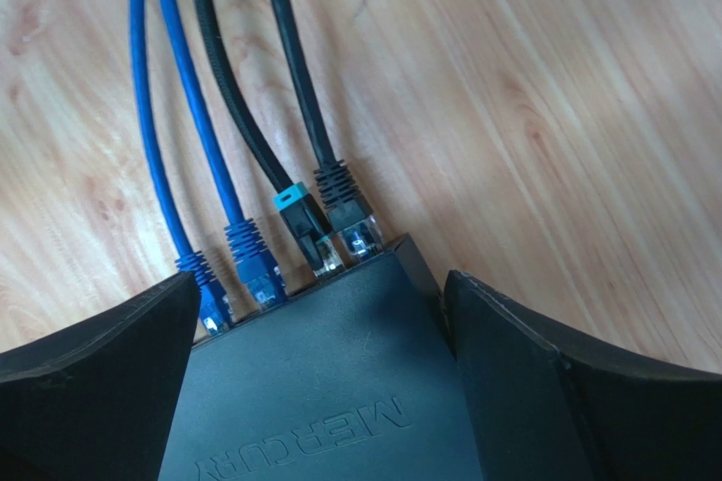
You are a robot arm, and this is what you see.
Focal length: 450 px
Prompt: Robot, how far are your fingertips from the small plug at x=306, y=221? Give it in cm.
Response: 2.1 cm

